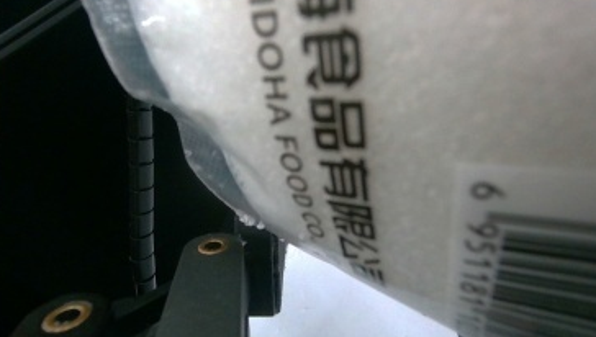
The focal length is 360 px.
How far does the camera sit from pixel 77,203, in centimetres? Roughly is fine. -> Maybe 77 centimetres.
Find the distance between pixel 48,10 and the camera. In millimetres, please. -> Around 766 millimetres.
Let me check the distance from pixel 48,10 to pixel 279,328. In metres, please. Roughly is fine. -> Best guess: 0.84 metres.
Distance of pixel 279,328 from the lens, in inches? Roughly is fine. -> 11 inches from the camera.
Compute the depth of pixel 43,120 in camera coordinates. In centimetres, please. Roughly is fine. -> It's 74 centimetres away.
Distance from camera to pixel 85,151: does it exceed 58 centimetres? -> Yes.
